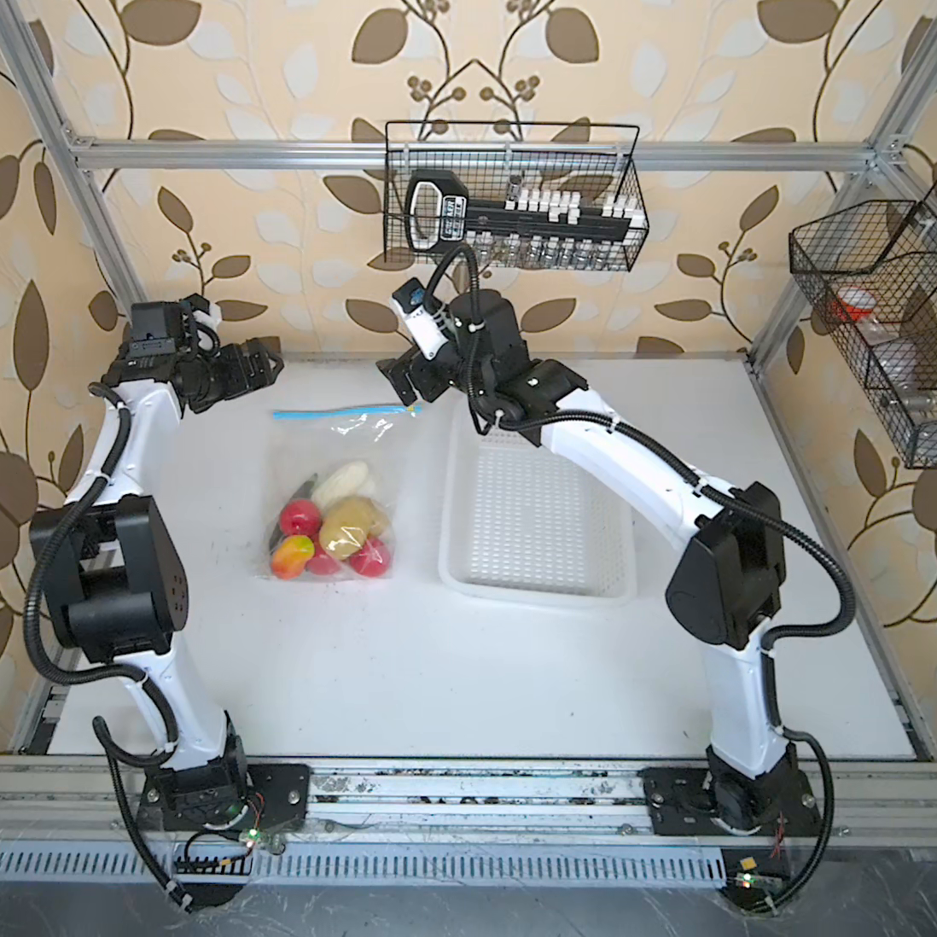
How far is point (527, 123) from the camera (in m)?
0.911
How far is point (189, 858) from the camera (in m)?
0.736
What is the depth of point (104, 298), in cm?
108.4
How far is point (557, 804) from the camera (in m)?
0.759
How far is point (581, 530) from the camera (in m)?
0.983
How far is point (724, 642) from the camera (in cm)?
54.5
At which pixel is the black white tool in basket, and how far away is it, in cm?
(440, 214), 84.9 cm
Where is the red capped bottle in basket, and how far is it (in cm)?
(851, 303), 82.3 cm
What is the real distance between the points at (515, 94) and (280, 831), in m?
0.990
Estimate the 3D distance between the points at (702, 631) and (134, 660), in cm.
49.4
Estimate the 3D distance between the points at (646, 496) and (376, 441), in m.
0.596
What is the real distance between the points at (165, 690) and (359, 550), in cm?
35.3
